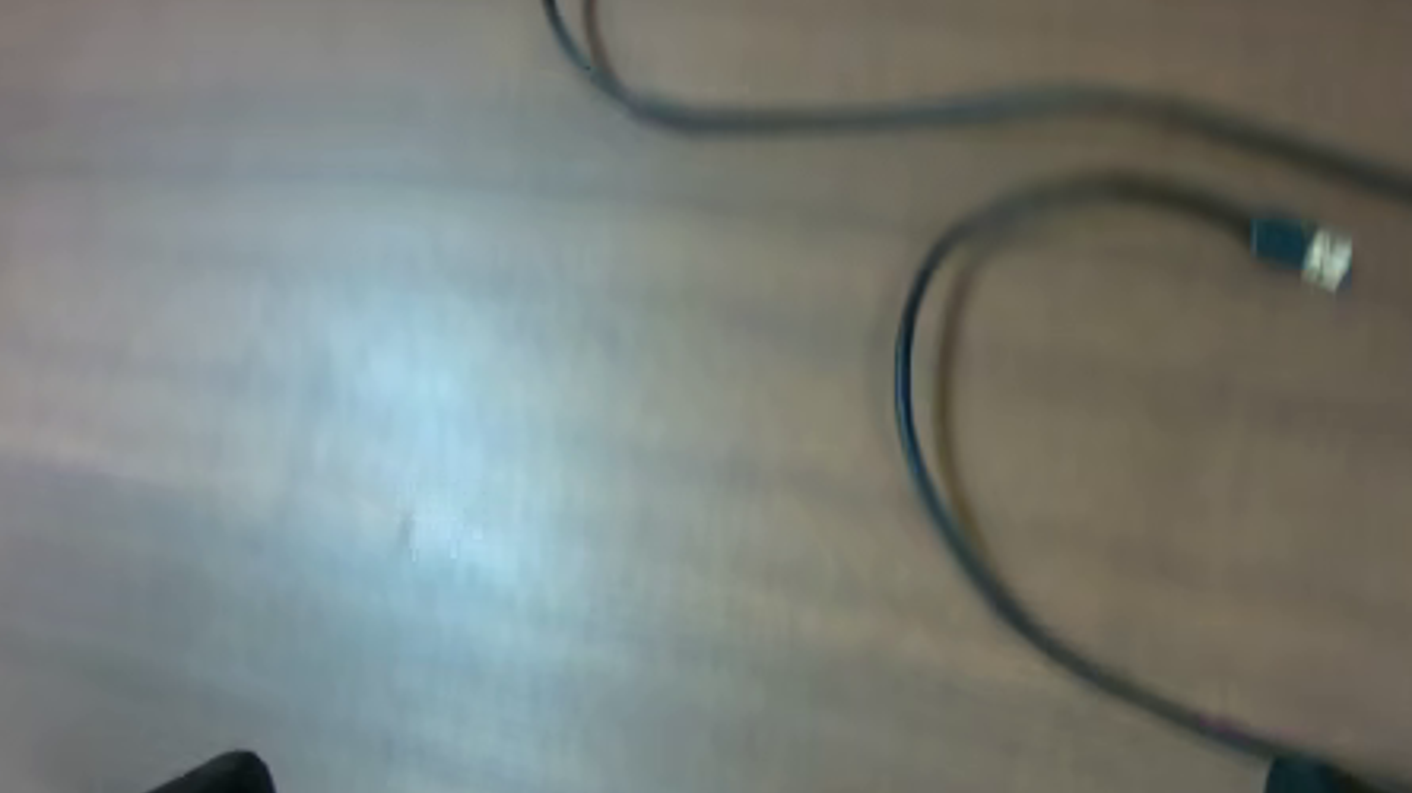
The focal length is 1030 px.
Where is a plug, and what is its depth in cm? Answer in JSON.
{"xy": [1296, 245], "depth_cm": 35.0}
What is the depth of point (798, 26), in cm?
42.7
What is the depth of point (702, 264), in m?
0.41
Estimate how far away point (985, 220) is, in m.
0.38
